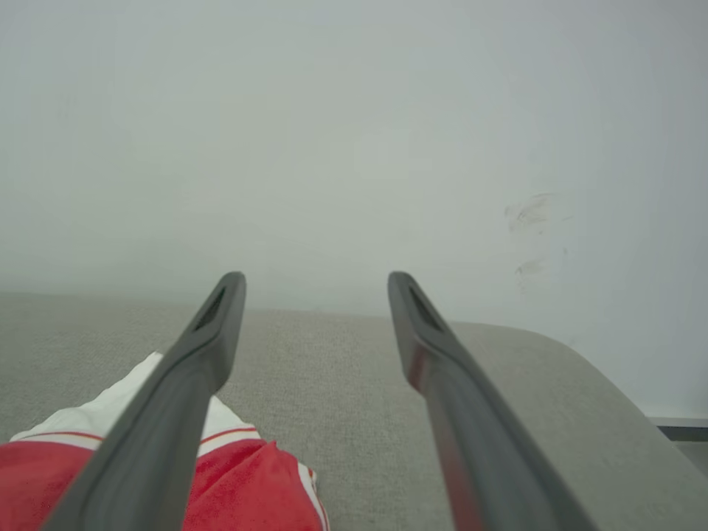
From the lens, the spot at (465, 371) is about 7.5 cm away.
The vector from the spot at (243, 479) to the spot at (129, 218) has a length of 52.8 cm.
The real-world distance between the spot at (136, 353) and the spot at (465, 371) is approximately 35.6 cm.
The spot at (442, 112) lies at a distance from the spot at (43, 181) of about 66.6 cm.
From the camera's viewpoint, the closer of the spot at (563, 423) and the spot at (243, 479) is the spot at (243, 479).
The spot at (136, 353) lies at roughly 33.2 cm from the camera.
